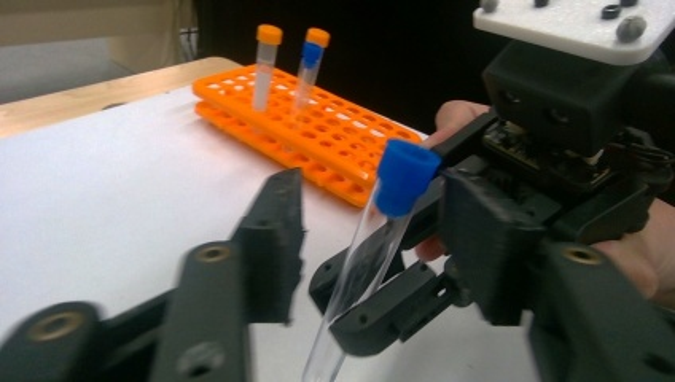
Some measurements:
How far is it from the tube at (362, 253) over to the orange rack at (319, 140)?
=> Estimated: 23.8 centimeters.
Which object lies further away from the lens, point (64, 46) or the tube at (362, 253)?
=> The farther one is point (64, 46).
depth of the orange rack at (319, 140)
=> Around 33.8 centimeters.
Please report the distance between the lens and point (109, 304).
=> It's 21.7 centimeters away.
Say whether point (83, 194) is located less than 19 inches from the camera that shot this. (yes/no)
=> yes
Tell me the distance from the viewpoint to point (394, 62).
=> 104.5 centimeters, roughly.
